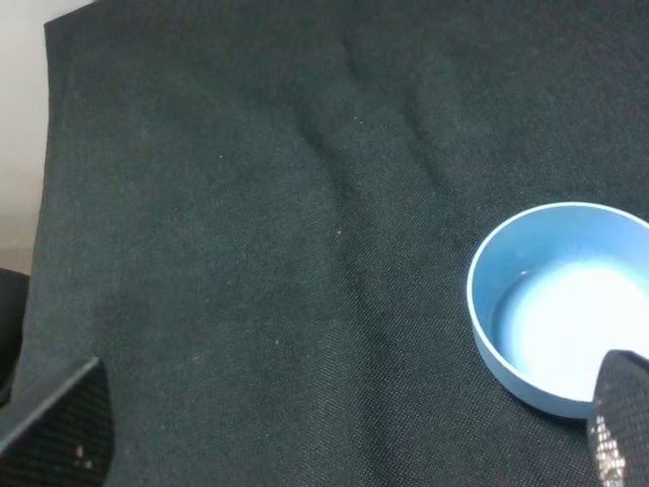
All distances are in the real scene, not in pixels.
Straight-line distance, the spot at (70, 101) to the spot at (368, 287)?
Roughly 343 mm

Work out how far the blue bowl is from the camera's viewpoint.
Roughly 374 mm

